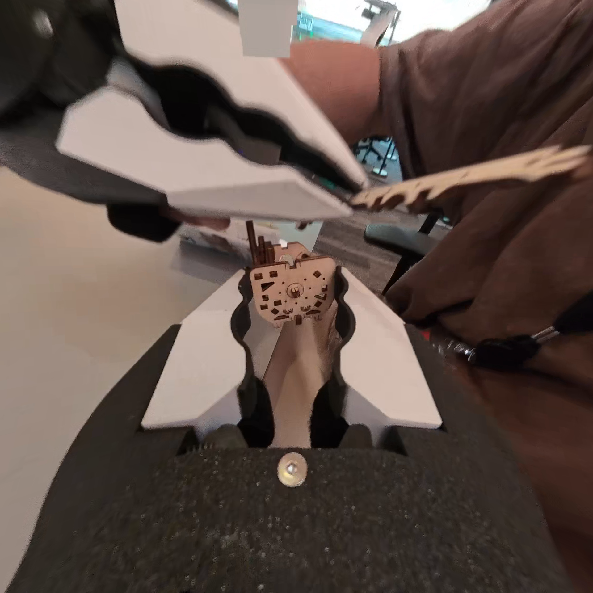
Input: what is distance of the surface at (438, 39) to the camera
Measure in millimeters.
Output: It's roughly 263 mm from the lens.
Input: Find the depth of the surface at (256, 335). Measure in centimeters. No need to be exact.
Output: Approximately 30 cm.
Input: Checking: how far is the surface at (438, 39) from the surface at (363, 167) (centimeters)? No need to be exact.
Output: Roughly 375 cm.
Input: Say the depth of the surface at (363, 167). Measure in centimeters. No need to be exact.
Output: Estimated at 357 cm.
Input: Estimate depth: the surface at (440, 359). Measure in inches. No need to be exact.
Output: Looks like 3 in.
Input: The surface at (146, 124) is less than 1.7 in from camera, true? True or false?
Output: false
